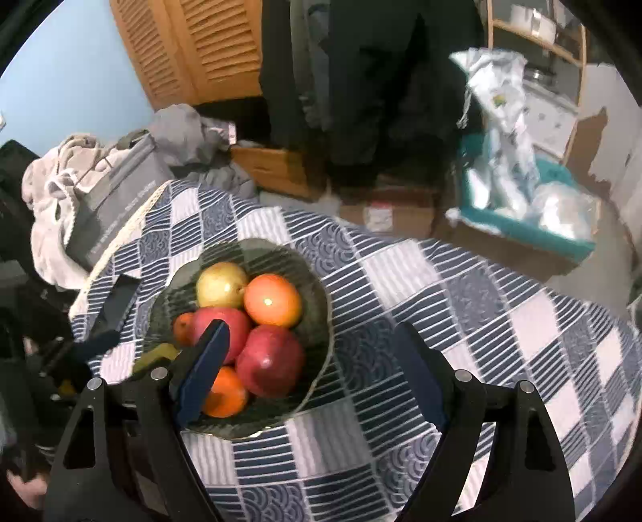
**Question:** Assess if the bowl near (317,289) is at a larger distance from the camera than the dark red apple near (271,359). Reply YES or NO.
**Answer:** YES

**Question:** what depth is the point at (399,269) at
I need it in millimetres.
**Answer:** 278mm

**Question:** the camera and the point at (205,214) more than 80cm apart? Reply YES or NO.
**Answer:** NO

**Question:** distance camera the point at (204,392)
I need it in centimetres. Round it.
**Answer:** 8cm

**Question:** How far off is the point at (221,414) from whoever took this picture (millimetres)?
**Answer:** 199mm

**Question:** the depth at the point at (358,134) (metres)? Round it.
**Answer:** 0.45m

